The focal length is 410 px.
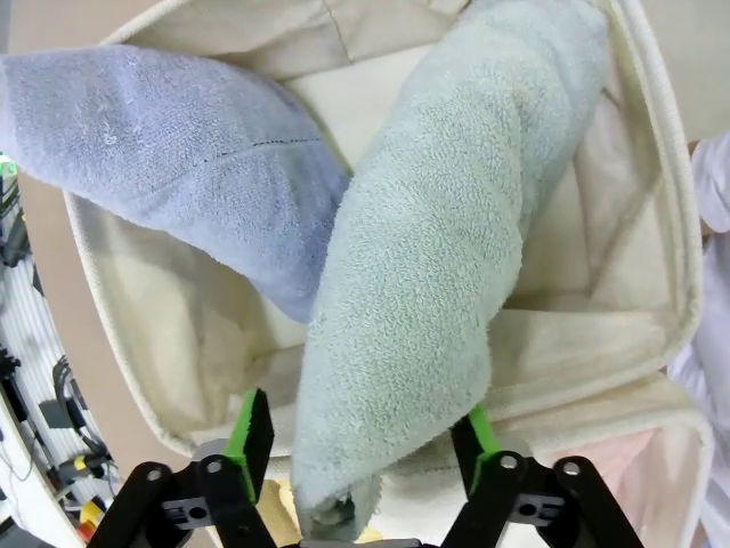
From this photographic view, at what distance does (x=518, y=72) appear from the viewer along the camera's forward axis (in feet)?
0.47

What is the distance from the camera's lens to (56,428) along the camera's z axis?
652 mm

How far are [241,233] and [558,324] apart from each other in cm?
16.0

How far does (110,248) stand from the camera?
0.620ft

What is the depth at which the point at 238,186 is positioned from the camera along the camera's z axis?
181 mm

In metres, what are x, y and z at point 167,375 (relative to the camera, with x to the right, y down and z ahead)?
(-0.109, 0.051, 0.206)

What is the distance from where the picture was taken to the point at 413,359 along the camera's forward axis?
102 mm

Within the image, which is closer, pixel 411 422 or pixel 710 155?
pixel 411 422

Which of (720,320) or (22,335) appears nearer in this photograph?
(720,320)

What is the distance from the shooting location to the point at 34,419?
0.70m

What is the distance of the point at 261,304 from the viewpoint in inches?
11.97

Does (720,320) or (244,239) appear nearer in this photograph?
(244,239)

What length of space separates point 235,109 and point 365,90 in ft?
0.35

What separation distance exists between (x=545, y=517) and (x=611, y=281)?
15.4 cm

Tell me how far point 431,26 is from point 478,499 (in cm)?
24.4

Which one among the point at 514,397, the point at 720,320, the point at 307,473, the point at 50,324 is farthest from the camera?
the point at 50,324

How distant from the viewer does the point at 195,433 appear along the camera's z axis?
0.670 feet

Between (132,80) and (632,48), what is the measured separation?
21.9 centimetres

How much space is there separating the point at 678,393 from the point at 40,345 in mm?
911

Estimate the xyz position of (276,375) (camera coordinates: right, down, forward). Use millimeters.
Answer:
(-61, 63, 273)

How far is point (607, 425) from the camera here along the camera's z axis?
14.6 centimetres

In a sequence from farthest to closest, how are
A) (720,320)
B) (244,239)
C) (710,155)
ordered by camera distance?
1. (720,320)
2. (710,155)
3. (244,239)

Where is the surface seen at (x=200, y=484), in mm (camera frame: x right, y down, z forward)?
(-40, 49, 87)
